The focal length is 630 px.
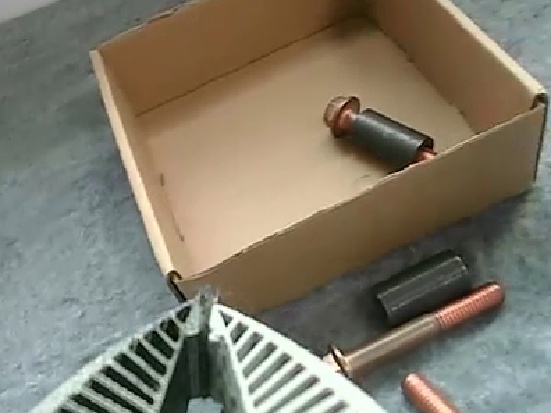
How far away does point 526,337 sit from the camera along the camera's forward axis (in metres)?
0.231

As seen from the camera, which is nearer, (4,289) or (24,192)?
(4,289)

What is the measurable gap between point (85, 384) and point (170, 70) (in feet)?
0.860

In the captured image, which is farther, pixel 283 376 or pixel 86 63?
pixel 86 63

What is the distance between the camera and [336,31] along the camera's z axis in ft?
1.164

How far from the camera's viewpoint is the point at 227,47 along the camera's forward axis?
1.123 feet

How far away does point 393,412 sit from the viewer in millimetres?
227

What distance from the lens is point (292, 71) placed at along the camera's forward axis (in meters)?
0.344

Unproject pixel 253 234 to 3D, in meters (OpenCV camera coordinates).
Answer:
(-0.010, 0.013, 0.286)

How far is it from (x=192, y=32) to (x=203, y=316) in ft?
0.769

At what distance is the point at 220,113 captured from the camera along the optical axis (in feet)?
1.110

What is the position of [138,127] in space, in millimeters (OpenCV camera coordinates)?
(-73, -42, 332)

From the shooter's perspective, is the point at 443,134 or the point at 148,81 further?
the point at 148,81

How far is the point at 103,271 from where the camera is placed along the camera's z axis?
29.8 centimetres

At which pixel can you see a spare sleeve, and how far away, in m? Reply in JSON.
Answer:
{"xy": [425, 284], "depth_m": 0.237}

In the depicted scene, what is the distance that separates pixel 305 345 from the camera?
25.0 centimetres

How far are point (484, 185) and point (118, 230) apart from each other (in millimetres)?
173
